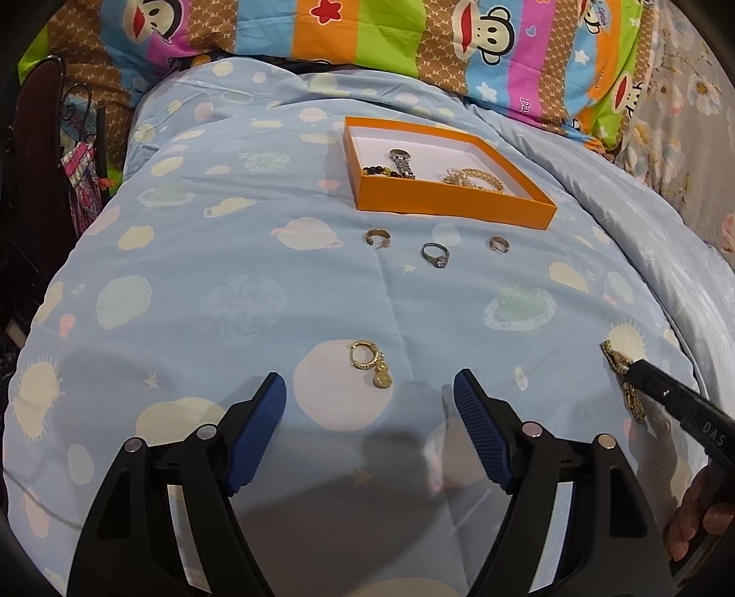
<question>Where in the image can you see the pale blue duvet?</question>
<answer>column 220, row 285</answer>
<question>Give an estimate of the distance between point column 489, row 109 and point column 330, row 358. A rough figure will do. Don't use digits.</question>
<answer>Thirty-one inches.</answer>
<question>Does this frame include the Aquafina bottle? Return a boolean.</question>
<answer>False</answer>
